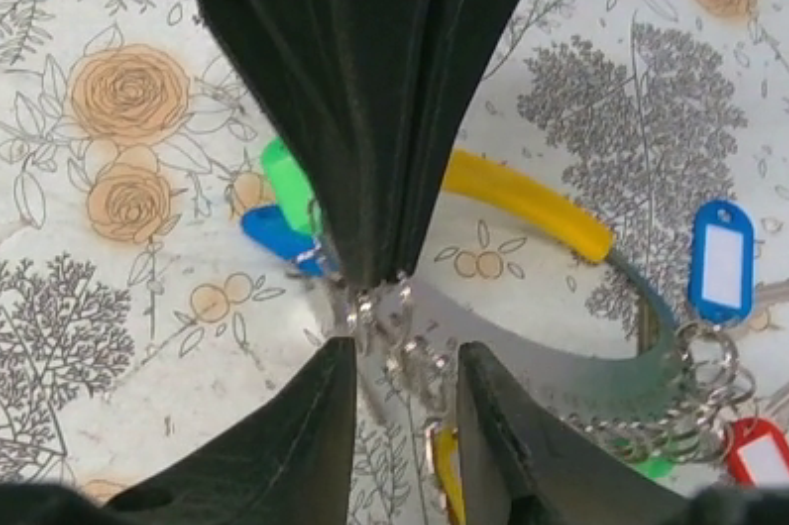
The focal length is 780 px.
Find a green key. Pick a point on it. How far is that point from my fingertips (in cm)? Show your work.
Where the fingertips would meet: at (405, 361), depth ≈ 14.9 cm
Green key: at (294, 214), depth ≈ 23.9 cm
Ahead = object depth - fingertip depth = 23.9 - 14.9 = 9.0 cm
Right of the fingertips ≈ -3.5 cm
Down from the fingertips ≈ -3.4 cm
Distance = √(ahead² + right² + down²) = √(9.0² + (-3.5)² + (-3.4)²) = 10.2 cm
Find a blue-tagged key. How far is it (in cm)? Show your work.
Pixel: (722, 276)
Opposite edges: (691, 261), (751, 263)
Apparent span = √((751 - 691)² + (263 - 261)²) = 60 px
Real span ≈ 2.2 cm
Depth = focal length × real span / apparent span = 780 × 2.2 / 60 = 28.6 cm
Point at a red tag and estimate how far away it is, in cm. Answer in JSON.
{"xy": [762, 458], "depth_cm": 24.5}
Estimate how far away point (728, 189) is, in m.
0.284
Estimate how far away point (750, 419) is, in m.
0.249
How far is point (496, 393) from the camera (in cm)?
11.3
